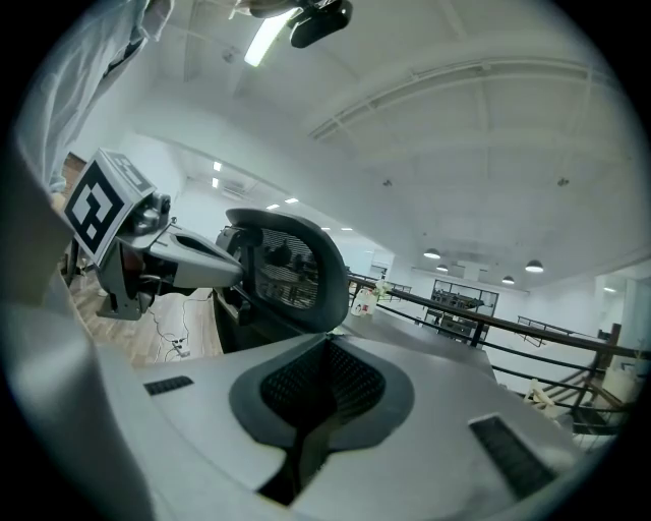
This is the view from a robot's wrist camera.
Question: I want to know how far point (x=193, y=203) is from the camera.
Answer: approx. 4.319 metres

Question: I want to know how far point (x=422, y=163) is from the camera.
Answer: approx. 2.243 metres

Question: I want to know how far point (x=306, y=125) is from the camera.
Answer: approx. 2.143 metres

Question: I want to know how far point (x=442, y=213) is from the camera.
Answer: approx. 3.150 metres

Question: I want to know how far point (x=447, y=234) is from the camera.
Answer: approx. 3.819 metres

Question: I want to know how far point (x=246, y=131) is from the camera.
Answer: approx. 1.842 metres

